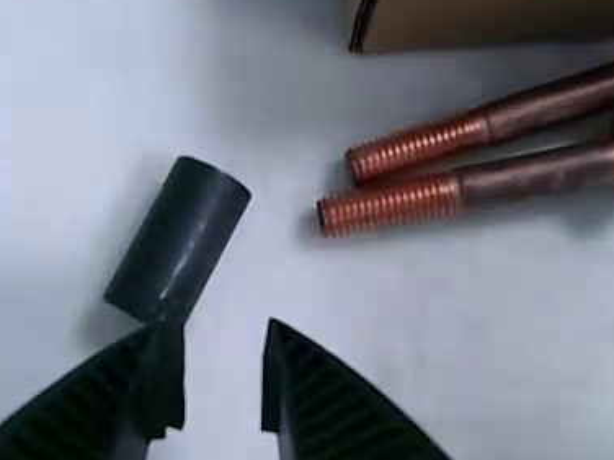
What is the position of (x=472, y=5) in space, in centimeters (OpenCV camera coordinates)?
(3.4, -4.7, 15.9)

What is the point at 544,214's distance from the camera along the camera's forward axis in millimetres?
172

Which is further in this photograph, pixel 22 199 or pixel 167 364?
pixel 22 199

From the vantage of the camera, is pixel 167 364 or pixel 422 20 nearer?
pixel 167 364

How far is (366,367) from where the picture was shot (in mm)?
163

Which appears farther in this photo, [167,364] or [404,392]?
[404,392]

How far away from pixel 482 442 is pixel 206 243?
72mm

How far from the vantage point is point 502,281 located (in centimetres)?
16.9

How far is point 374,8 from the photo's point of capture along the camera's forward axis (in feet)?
0.515

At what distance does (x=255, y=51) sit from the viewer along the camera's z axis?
17.8 centimetres

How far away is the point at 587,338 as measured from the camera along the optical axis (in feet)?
0.548

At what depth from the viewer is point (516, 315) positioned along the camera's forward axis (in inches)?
6.58

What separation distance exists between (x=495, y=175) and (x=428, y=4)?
3.8cm

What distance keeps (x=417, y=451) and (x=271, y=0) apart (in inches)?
4.73

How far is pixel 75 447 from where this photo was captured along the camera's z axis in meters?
0.098

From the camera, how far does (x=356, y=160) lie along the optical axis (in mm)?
164

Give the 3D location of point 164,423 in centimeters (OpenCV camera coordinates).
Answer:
(-2.4, 3.3, 12.2)

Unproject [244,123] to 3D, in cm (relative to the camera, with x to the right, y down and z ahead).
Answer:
(-1.5, -2.5, 17.4)

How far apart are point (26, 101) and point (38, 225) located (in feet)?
0.102

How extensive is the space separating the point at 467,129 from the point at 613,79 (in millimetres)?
31

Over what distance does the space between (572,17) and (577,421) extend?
8.6 cm
